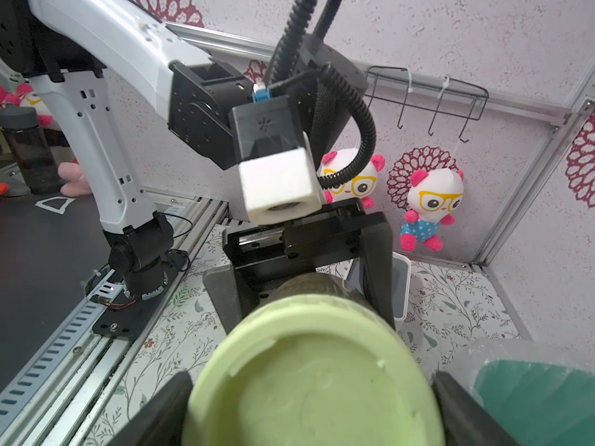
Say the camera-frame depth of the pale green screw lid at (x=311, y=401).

Its depth is about 8cm.

